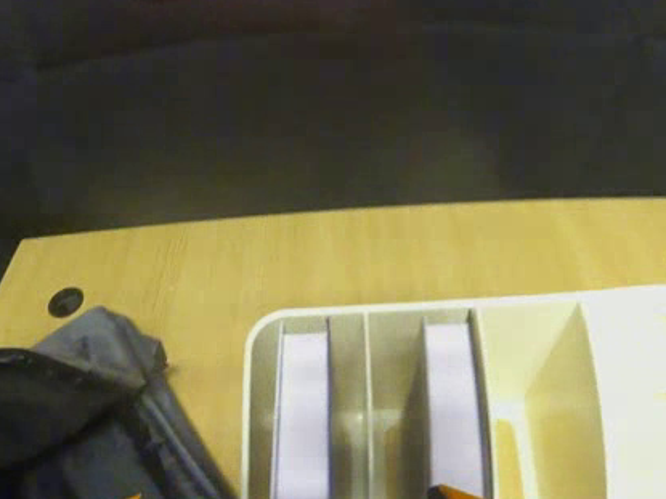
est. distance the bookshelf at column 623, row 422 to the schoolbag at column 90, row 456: 49.2 cm.
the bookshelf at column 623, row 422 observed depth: 30.7 cm.
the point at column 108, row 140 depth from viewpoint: 55.2 cm.
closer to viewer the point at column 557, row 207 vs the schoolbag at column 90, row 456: The schoolbag at column 90, row 456.
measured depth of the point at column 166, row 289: 65.1 cm.
